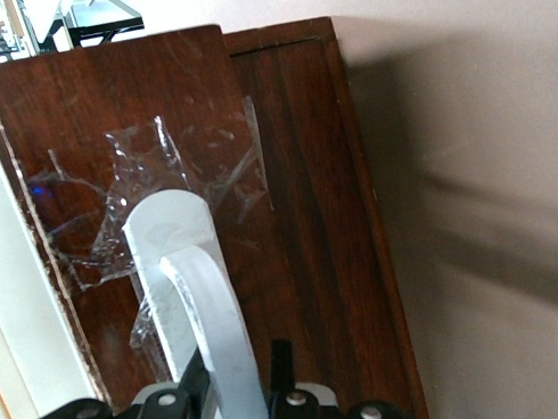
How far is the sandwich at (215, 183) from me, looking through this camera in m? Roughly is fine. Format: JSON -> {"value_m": null}
